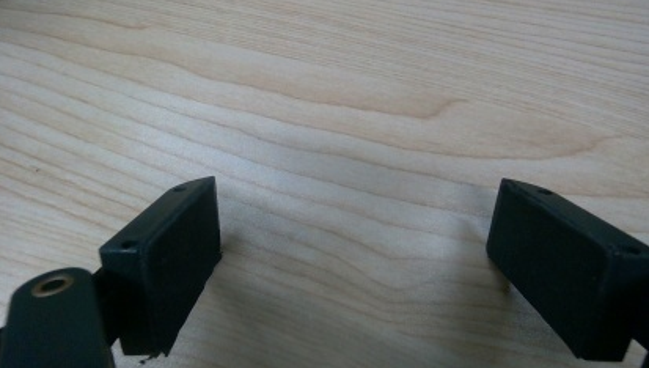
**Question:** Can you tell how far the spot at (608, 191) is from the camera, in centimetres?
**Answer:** 11.1 cm

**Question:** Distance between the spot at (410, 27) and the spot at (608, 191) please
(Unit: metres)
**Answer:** 0.095 m

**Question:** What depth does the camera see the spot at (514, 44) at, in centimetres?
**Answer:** 14.1 cm

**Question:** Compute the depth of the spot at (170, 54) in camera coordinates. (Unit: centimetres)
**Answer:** 13.9 cm

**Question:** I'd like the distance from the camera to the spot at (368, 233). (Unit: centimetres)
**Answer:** 10.4 cm

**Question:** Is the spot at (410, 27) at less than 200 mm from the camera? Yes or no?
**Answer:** Yes

